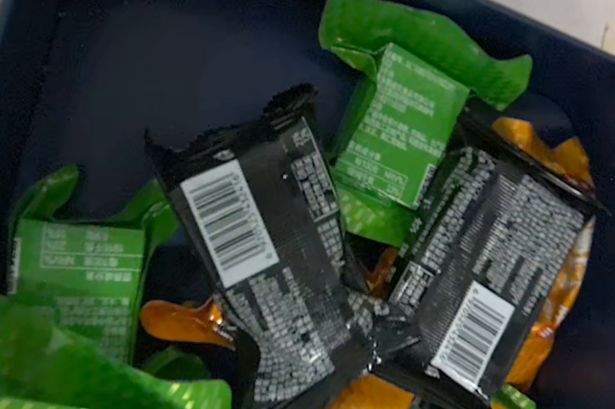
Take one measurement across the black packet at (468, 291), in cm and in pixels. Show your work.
True size ≈ 7.4 cm
Edge pixels: (420, 395), (532, 157)
Apparent size = √((532 − 420)² + (395 − 157)²) = 263 px
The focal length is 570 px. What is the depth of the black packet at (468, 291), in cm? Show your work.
Distance = focal length × true size ÷ apparent size = 570 × 7.4 ÷ 263 = 16.0 cm
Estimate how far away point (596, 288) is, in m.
0.201
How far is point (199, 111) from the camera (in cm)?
17.7
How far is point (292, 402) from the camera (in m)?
0.153
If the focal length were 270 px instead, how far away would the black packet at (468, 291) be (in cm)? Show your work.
Distance = focal length × true size ÷ apparent size = 270 × 7.4 ÷ 263 = 7.6 cm
